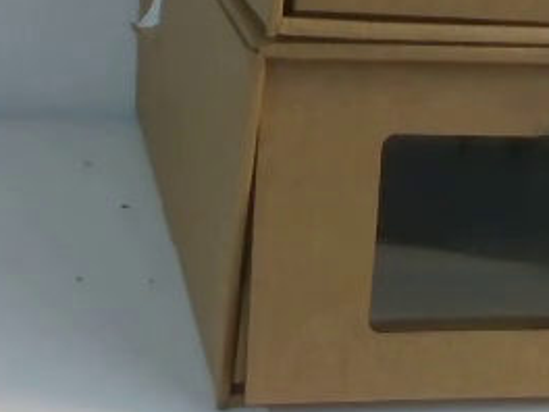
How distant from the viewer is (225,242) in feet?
1.385

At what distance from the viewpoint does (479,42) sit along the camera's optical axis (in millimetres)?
391

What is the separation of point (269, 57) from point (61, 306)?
0.158m

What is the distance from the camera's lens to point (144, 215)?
578 mm

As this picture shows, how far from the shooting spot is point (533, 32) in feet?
1.293

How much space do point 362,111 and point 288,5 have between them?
0.136 feet

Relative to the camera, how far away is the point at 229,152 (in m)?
0.422

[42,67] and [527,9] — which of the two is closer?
[527,9]

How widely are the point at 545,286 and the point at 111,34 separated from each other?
30.9 cm

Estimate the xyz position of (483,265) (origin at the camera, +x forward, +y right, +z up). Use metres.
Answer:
(0.432, 0.072, -0.020)

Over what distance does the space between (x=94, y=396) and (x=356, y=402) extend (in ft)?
0.302

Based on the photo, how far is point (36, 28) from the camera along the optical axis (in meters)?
0.653

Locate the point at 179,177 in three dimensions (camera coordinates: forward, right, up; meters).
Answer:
(0.528, -0.040, 0.012)

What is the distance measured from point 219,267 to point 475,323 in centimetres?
9.2

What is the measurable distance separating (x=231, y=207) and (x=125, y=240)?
0.146 meters

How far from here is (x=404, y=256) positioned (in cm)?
42.4

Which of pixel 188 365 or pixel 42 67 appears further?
pixel 42 67

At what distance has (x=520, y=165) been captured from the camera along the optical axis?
0.419 m

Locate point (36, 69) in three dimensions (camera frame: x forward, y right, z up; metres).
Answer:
(0.661, -0.124, 0.071)

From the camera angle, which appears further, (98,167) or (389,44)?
(98,167)

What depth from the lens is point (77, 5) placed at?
652 millimetres
